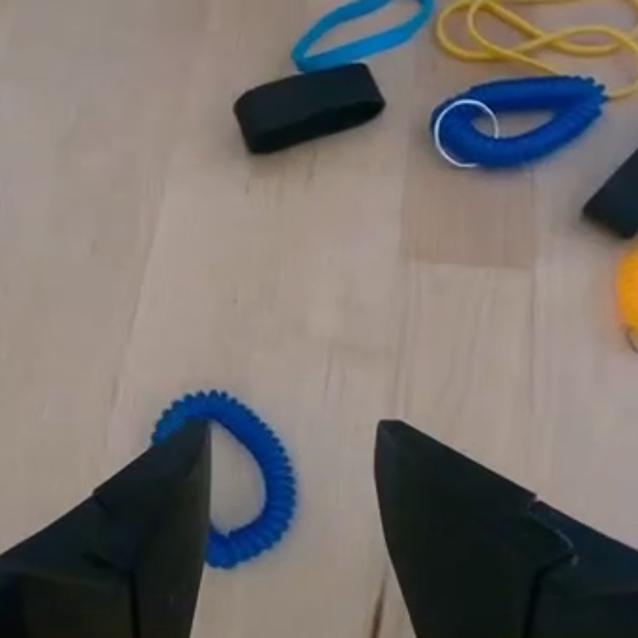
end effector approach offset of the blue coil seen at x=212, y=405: 0.09 meters
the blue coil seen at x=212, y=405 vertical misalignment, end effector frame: down by 0.04 meters
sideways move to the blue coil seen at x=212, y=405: left by 0.02 meters
